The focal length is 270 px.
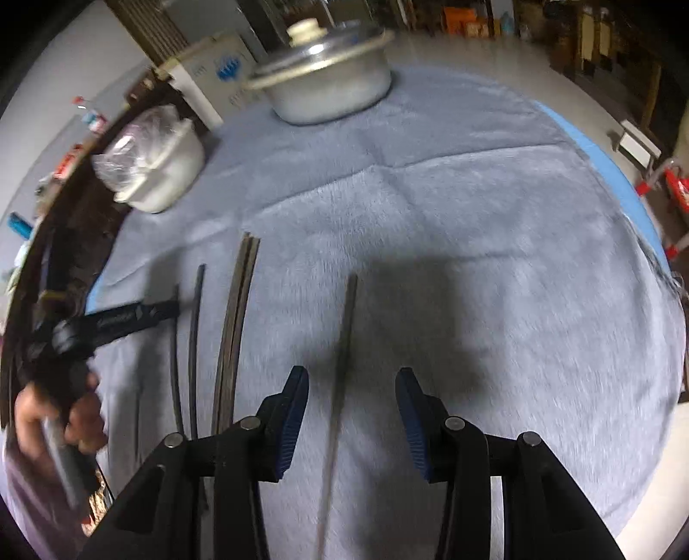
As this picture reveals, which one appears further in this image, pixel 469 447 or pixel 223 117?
pixel 223 117

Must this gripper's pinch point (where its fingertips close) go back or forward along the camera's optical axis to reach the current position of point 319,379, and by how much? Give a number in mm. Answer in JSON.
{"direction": "forward", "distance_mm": 39}

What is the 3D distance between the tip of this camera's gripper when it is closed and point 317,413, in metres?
0.05

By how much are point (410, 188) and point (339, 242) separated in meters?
0.08

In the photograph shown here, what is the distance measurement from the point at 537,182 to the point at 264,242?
0.26m

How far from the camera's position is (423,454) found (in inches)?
2.81

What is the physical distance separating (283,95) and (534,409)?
391 millimetres

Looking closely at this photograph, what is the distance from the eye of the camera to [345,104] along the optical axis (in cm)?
25.7

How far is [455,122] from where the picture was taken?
0.23 metres

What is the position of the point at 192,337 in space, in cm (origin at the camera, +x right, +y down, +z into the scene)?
(-14.7, 3.1, 21.6)

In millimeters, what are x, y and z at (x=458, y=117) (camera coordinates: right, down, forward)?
(124, -212, 228)

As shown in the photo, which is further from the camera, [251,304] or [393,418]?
[251,304]

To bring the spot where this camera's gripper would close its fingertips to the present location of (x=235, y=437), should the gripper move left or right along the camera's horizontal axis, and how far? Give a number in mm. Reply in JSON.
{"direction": "left", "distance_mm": 37}

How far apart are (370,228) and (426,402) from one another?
14.4cm

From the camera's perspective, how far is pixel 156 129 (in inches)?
9.52

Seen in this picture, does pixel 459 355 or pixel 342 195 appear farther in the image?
pixel 342 195

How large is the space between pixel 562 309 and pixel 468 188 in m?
0.12

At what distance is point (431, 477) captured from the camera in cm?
6.6

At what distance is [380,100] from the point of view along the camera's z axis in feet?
0.91

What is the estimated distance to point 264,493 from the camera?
0.15 meters

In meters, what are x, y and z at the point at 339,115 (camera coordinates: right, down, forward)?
(-0.012, -0.238, 0.272)

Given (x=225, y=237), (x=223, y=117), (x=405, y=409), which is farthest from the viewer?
(x=223, y=117)

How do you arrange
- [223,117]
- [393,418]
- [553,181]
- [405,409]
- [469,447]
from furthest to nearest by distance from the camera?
[223,117] → [553,181] → [393,418] → [405,409] → [469,447]

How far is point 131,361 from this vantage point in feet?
0.78

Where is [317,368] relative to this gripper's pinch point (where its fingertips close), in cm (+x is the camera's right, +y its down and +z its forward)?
(-2.2, 0.7, 4.2)

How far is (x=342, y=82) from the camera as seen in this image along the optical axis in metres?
0.23

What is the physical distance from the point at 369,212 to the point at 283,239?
7.7 centimetres
